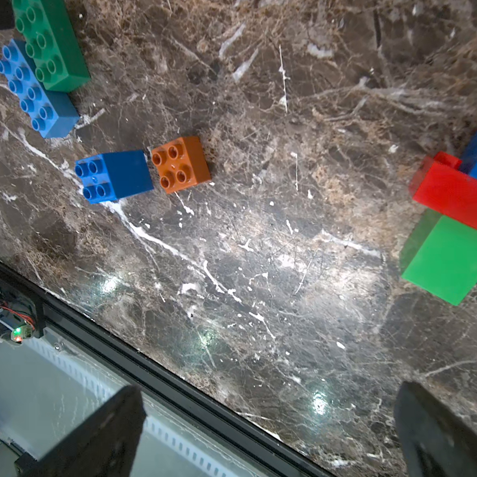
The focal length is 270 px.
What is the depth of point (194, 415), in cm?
33.4
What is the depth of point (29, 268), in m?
0.36
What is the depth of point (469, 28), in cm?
13.5
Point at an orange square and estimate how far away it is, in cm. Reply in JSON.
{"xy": [178, 158], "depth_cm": 19.6}
